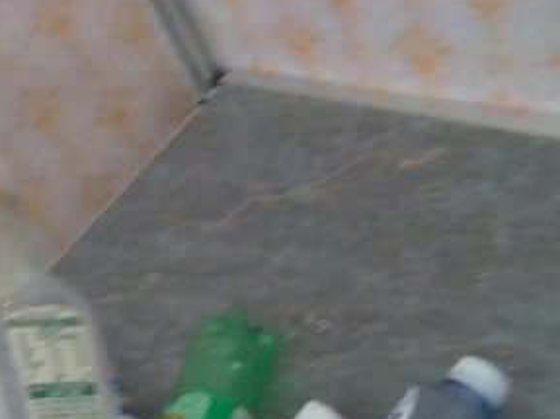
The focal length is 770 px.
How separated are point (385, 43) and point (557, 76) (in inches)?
6.05

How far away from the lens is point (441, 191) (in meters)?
0.604

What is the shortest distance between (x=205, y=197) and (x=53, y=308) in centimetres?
44.9

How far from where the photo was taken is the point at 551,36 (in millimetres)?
590

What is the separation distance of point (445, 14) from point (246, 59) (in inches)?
10.73

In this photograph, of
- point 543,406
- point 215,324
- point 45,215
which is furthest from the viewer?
point 45,215

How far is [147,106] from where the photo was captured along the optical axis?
33.52 inches

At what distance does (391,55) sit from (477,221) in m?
0.204

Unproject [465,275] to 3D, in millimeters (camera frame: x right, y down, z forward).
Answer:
(126, 46, 541)

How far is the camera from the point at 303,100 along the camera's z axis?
755 millimetres

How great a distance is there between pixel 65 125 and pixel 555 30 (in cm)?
46.6

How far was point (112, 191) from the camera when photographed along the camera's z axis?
84.3 centimetres

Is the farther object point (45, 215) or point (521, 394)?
point (45, 215)

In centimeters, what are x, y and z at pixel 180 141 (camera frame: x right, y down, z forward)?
(-10.4, -7.0, 78.5)

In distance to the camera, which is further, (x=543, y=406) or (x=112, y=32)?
(x=112, y=32)

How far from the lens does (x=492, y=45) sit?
63.0 centimetres

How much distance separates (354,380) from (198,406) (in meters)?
0.110

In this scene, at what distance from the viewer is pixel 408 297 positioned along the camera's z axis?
544 millimetres

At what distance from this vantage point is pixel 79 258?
0.710 metres

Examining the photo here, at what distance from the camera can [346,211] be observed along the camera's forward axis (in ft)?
2.051

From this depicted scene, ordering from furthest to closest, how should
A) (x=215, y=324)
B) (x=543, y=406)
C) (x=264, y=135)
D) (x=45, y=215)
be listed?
1. (x=45, y=215)
2. (x=264, y=135)
3. (x=215, y=324)
4. (x=543, y=406)

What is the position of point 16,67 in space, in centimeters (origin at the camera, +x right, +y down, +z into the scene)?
(-25.7, -13.9, 72.2)

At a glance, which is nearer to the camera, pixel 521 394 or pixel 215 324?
pixel 521 394
